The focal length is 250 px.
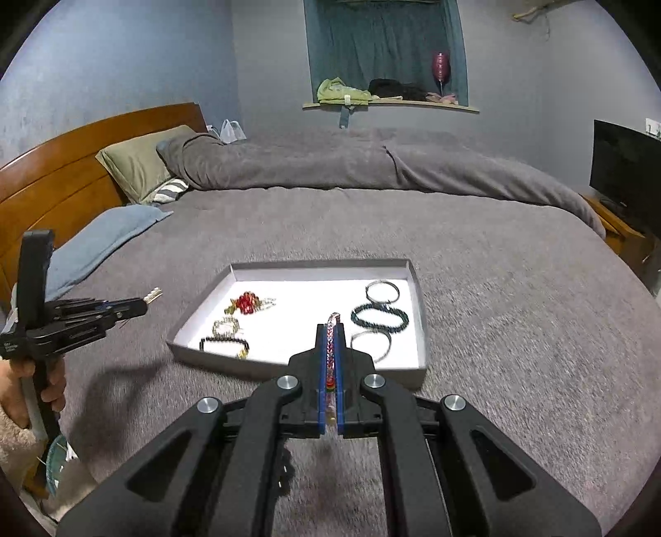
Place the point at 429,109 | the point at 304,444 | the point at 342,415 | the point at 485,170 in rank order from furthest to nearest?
the point at 429,109 → the point at 485,170 → the point at 304,444 → the point at 342,415

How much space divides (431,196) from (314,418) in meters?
0.73

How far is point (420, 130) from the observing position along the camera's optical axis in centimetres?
116.2

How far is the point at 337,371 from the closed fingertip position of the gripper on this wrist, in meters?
0.04

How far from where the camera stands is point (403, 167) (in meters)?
0.71

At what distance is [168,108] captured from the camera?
1.20m

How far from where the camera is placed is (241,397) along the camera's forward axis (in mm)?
225

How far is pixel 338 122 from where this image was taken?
2040mm

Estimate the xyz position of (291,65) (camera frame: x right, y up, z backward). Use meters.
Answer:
(-0.329, 1.919, -1.779)

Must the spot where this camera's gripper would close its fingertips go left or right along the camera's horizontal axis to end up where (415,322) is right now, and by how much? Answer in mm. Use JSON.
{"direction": "right", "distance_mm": 101}

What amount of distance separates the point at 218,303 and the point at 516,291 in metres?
0.46

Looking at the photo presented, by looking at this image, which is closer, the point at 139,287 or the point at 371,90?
the point at 139,287

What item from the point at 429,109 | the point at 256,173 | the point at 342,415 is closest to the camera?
the point at 342,415

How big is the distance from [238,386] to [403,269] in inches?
10.51

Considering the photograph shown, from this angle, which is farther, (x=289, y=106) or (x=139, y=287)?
(x=289, y=106)

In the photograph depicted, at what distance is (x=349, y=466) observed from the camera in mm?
159

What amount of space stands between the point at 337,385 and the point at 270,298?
0.30 meters

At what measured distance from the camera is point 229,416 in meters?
0.07

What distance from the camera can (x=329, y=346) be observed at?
10.6 cm

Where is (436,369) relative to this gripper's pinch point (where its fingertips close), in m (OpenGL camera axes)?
(0.109, -0.063, -0.097)

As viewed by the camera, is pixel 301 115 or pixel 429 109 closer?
pixel 429 109

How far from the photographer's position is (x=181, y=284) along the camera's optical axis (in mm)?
424

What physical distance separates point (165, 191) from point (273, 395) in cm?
122.2

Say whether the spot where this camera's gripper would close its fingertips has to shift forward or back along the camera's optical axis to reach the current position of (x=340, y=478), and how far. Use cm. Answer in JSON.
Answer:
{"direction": "forward", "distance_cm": 2.3}

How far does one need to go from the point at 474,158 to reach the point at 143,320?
0.98 metres

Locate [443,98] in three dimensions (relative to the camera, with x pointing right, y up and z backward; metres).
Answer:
(1.105, 1.641, -1.823)

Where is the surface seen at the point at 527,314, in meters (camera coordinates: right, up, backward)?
(0.272, -0.059, -0.262)
